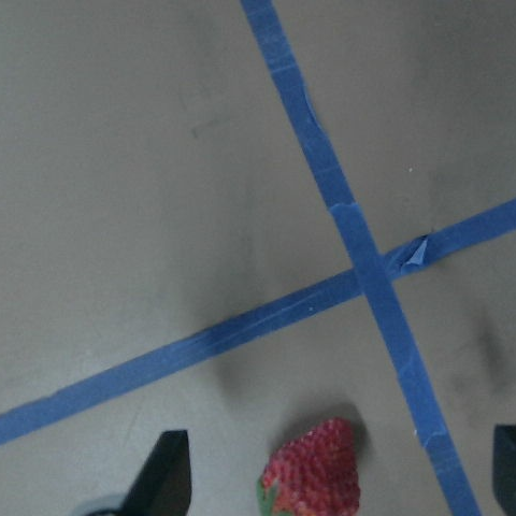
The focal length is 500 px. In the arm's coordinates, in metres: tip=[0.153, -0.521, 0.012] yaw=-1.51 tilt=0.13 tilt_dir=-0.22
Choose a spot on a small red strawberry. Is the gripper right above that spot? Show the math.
Small red strawberry: pixel (310, 478)
Spot straight below the gripper: (338, 438)
Error right in the picture ≈ -0.010 m
Error up in the picture ≈ -0.008 m
Picture right, in the arm's axes = (cos(yaw), sin(yaw)) = (cos(-1.51), sin(-1.51)) = (0.061, -0.998)
Picture up, in the arm's axes = (-sin(yaw), cos(yaw)) = (0.998, 0.061)
Move = error right × picture right + error up × picture up = -0.010 × (0.061, -0.998) + (-0.008) × (0.998, 0.061) = (-0.009, 0.009) m
New position = tip + move = (0.153, -0.521) + (-0.009, 0.009) = (0.144, -0.512) m
Length of the move = √((-0.009)² + 0.009²) = 0.013 m
Lined up (within 0.02 m)? 0.013 < 0.02, so yes
